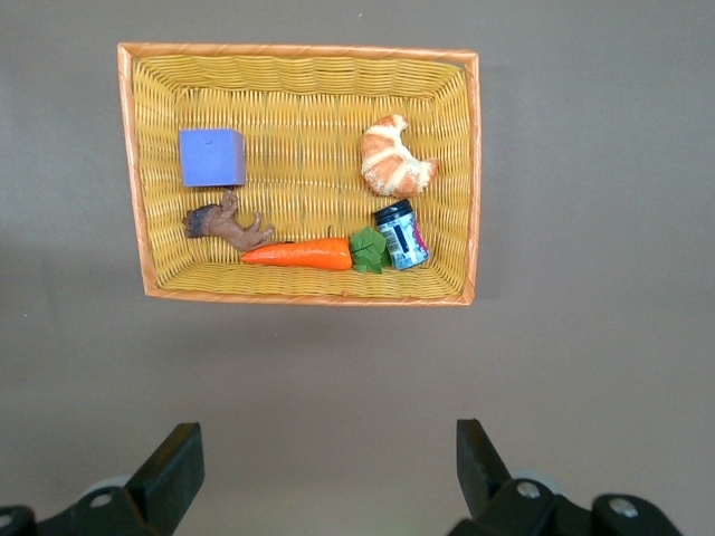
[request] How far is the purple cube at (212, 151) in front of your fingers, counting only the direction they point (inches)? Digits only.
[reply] 13.3
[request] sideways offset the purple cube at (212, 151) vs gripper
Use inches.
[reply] left by 5.9
